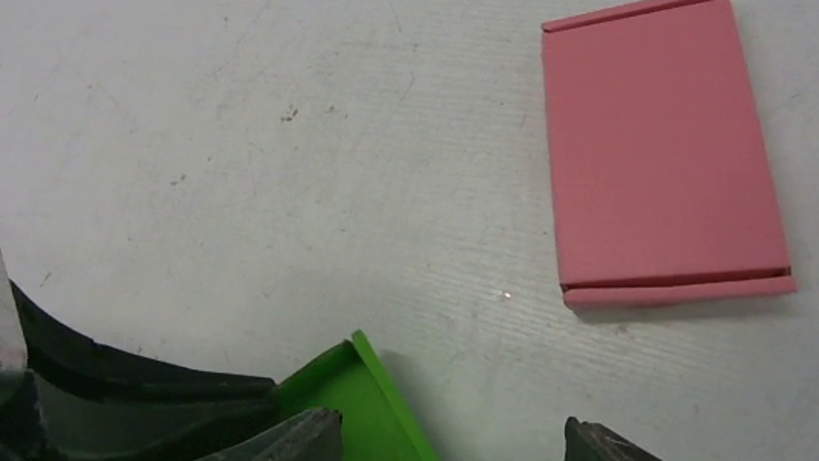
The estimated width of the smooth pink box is eight centimetres.
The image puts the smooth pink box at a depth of twenty-two centimetres.
